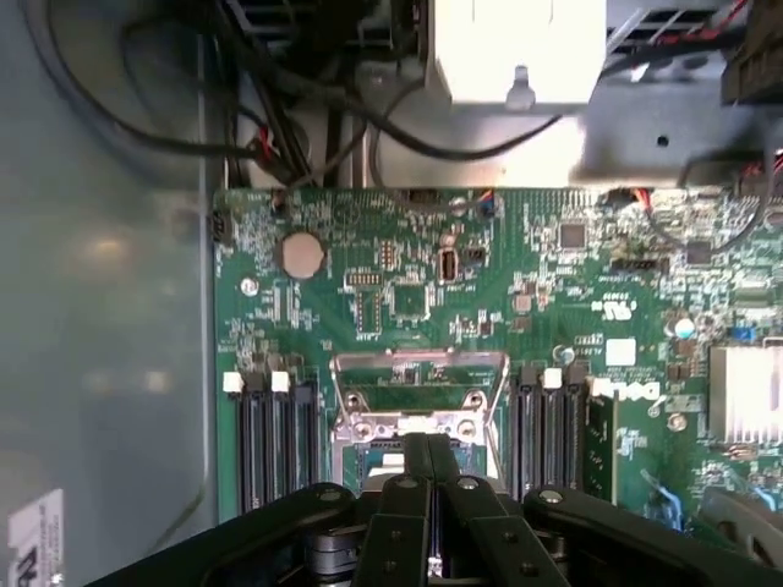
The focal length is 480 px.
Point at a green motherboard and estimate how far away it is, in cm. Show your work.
Pixel: (379, 317)
Endpoints: (217, 361), (764, 361)
Apparent size = 764 - 217 = 547 px
Real size: about 24.5 cm
Distance from the camera = focal length * real size / apparent size = 480 * 24.5 / 547 = 21.5 cm
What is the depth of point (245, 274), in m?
0.22
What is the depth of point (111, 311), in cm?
14.1
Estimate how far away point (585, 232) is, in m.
0.22
